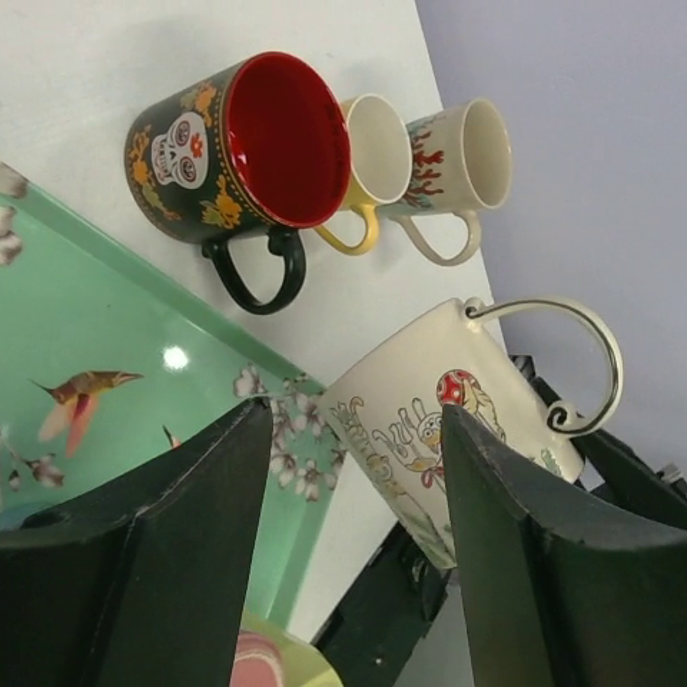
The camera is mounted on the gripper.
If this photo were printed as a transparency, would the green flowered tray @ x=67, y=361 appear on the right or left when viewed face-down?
Right.
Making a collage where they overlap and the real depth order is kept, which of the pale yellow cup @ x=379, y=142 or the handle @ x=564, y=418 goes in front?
The handle.
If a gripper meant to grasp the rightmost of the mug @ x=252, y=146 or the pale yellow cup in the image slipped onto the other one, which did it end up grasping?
The mug.
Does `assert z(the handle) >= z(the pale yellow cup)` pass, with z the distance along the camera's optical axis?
No.
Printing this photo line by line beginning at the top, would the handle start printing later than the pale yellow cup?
Yes.
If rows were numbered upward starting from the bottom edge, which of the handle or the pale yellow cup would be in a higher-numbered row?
The pale yellow cup.
